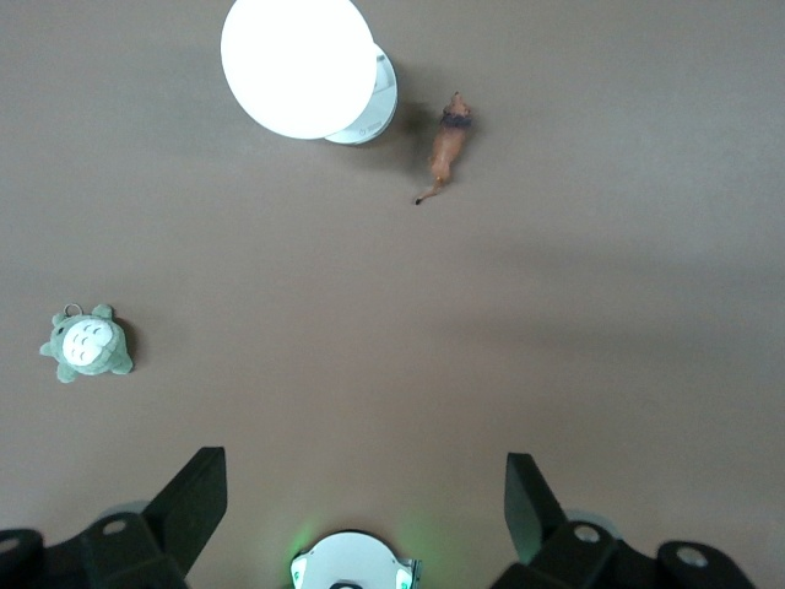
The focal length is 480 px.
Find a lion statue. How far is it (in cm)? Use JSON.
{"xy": [447, 150], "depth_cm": 53.1}
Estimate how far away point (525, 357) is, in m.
0.646
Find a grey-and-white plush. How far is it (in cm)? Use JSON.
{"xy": [88, 345], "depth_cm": 59.5}
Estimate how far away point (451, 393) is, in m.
0.663
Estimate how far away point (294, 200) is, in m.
0.602
